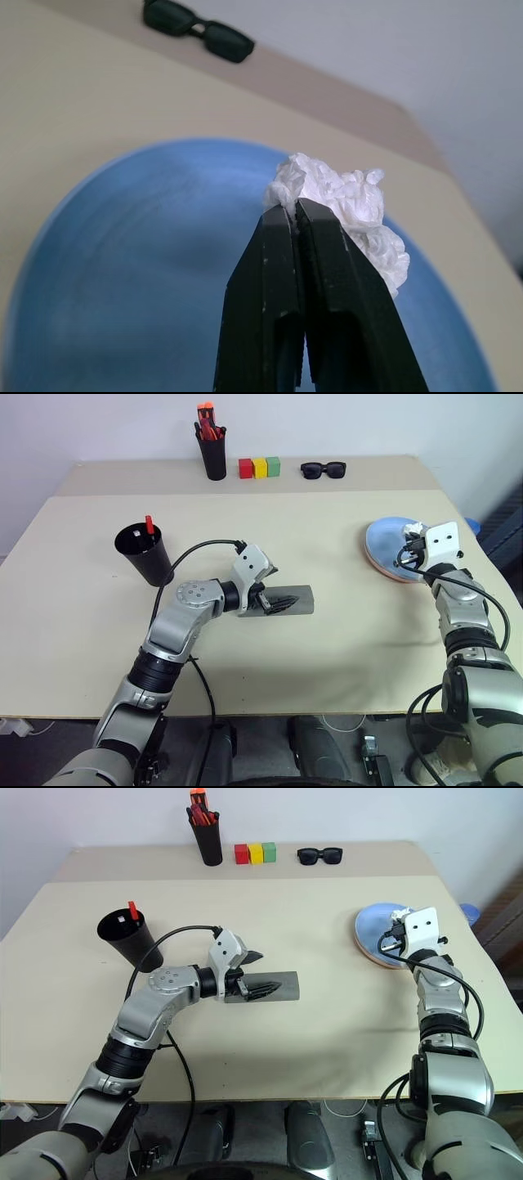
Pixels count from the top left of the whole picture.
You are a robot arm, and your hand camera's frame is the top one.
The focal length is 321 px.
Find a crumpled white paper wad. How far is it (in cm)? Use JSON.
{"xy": [347, 200], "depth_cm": 11.7}
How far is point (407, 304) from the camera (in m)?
0.18
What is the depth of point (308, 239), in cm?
7.4
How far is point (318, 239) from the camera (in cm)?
7.2
